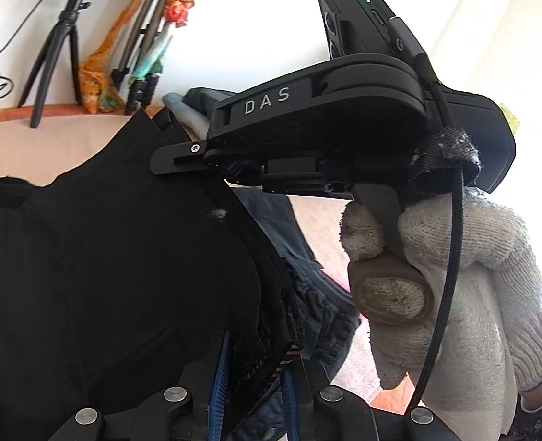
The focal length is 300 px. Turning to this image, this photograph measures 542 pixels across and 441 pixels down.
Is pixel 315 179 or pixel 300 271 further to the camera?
pixel 300 271

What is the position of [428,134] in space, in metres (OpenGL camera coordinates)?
(0.052, 0.030, -0.085)

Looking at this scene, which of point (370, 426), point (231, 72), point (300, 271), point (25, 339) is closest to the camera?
point (370, 426)

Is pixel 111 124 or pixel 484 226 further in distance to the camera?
pixel 111 124

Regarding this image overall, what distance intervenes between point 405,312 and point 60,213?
220mm

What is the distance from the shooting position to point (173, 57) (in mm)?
503

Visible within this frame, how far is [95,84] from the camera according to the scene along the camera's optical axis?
1.247 feet

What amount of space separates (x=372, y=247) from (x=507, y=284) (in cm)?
6.1

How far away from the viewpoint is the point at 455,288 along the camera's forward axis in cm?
9.2

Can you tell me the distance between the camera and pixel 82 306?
14.0 centimetres

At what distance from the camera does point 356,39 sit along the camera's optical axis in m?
0.113

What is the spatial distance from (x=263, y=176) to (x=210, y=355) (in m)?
0.116

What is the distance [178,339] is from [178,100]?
49.3 centimetres

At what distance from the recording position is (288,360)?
91 mm

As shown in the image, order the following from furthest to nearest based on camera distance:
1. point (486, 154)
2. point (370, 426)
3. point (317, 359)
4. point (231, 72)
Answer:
point (231, 72)
point (317, 359)
point (486, 154)
point (370, 426)

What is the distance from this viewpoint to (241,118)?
110 millimetres

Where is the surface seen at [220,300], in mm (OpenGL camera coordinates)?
(-24, -38, -137)

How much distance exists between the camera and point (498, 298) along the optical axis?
0.092 meters

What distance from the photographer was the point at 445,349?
9.3 centimetres

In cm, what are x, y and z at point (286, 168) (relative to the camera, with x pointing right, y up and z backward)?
(0.9, 3.0, -17.2)

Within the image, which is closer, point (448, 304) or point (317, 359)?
point (448, 304)

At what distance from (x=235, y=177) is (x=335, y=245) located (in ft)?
0.833

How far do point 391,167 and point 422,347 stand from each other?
0.231ft
